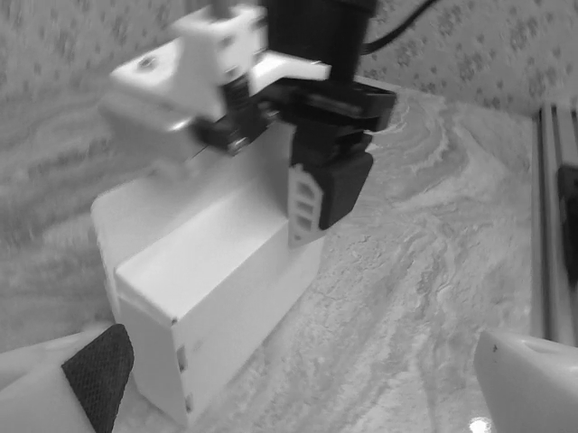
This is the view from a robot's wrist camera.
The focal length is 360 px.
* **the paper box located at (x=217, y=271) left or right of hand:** Left.
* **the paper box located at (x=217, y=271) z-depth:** 16.5 cm.
